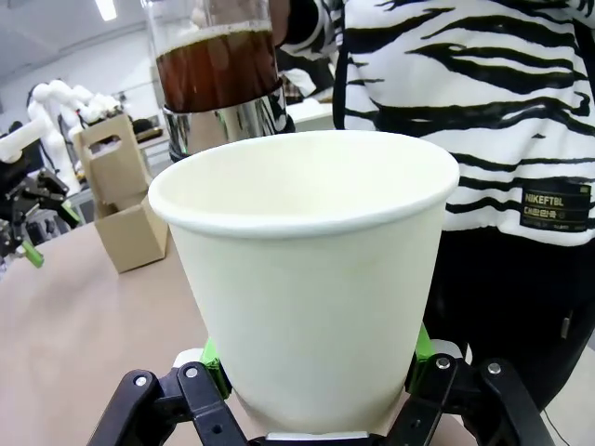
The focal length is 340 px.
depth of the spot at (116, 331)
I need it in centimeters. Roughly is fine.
Approximately 35 cm.
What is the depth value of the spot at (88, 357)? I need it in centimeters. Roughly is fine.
Estimated at 31 cm.
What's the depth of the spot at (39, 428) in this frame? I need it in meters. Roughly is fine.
0.22 m, roughly.
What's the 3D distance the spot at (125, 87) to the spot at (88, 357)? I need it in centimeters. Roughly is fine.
The distance is about 630 cm.
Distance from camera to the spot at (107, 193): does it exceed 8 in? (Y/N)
Y
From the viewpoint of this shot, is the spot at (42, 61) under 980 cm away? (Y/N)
Y
